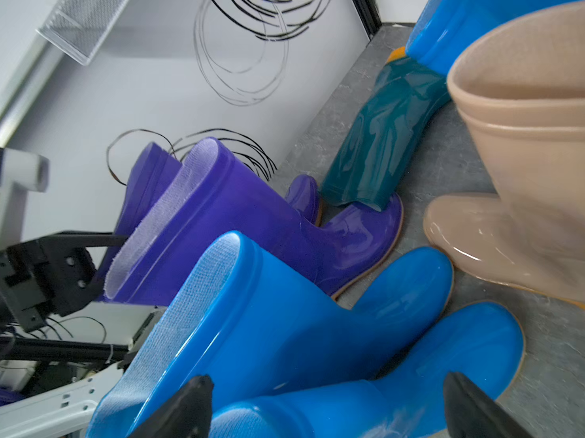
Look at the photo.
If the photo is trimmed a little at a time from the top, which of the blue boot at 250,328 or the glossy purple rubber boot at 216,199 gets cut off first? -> The glossy purple rubber boot
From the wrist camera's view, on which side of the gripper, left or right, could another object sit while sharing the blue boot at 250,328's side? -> Left
